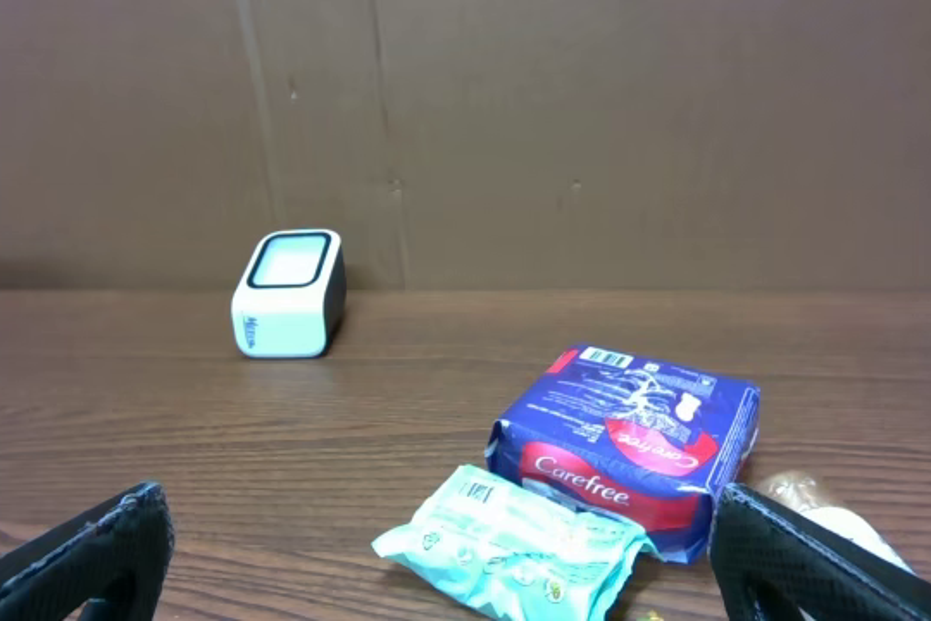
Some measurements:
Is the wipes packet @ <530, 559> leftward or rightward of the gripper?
I'm going with right.
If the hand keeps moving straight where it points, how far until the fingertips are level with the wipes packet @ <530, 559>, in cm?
12.4 centimetres.
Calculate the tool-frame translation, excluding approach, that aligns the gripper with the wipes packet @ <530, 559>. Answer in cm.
Move the gripper 4.4 centimetres right and 15.2 centimetres down.
